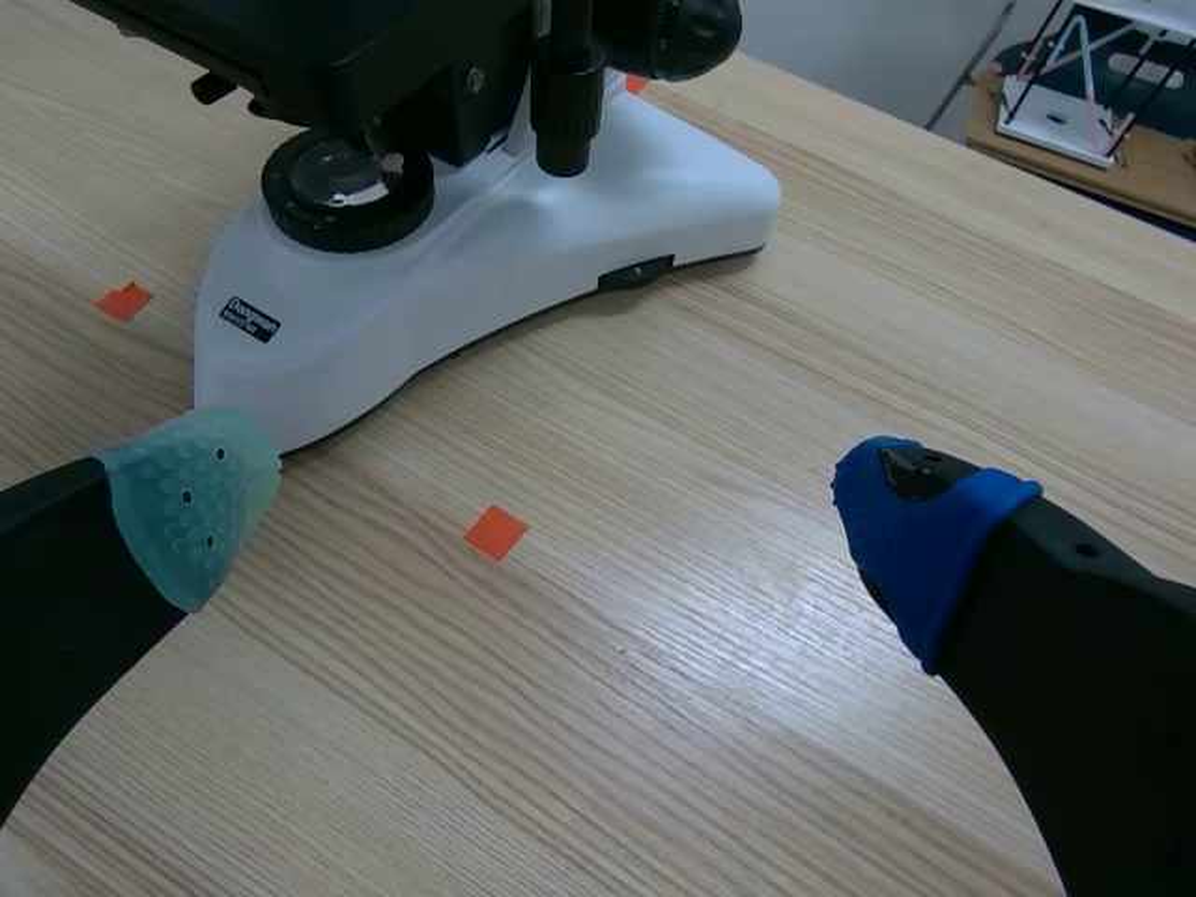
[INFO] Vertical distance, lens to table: 285 millimeters
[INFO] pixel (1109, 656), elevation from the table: 221 millimeters
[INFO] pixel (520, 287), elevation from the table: 37 millimeters
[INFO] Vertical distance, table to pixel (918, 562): 198 millimeters
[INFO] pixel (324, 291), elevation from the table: 66 millimeters
